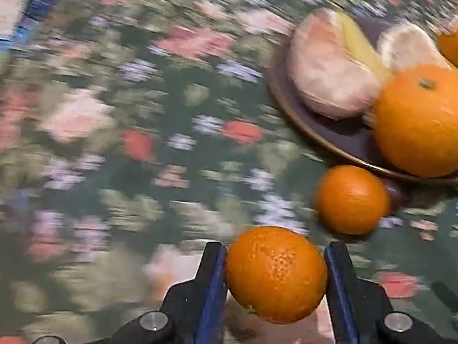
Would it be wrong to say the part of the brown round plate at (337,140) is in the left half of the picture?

yes

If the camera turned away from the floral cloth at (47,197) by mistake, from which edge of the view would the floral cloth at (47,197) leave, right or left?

left

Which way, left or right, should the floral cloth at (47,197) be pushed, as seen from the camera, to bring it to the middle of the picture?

right

